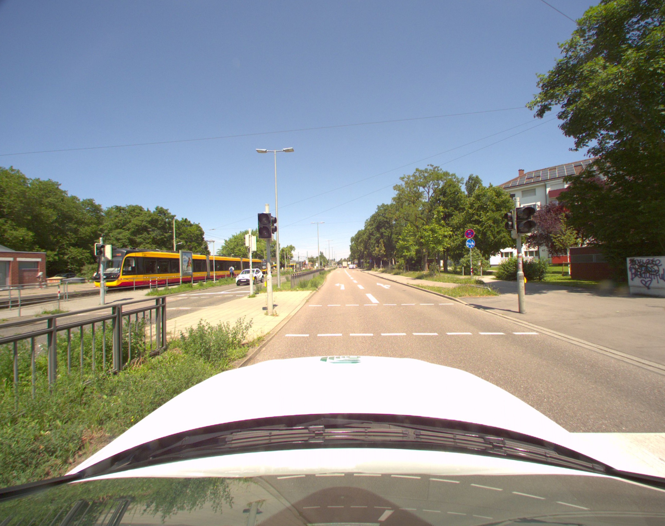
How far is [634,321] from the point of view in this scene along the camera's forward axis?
5.66m

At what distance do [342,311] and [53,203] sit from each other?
81.4m

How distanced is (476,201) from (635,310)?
82.5ft

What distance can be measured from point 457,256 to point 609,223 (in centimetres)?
1971

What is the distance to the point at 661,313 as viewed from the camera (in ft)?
20.3

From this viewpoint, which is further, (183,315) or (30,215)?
(30,215)

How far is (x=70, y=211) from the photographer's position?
60.6 meters

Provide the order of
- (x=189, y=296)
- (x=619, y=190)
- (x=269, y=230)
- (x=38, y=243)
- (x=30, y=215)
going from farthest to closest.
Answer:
(x=38, y=243), (x=30, y=215), (x=189, y=296), (x=619, y=190), (x=269, y=230)

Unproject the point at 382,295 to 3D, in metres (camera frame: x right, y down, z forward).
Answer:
(2.24, 1.62, 12.17)

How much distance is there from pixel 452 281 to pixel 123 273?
2563 cm

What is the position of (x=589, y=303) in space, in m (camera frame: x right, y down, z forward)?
(7.86, 1.30, 7.74)

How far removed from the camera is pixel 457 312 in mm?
7643

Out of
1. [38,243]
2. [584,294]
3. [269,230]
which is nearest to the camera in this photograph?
[269,230]

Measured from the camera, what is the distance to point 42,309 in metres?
10.9

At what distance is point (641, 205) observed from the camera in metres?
9.61

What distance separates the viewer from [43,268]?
23.8 m

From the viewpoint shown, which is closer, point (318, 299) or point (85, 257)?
point (318, 299)

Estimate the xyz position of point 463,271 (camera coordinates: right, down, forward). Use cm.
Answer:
(1251, 92, 2461)

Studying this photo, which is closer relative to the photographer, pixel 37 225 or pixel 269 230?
pixel 269 230

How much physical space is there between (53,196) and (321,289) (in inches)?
3110

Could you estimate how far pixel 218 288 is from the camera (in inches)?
830

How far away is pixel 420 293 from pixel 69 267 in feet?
268

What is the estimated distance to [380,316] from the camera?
23.6ft
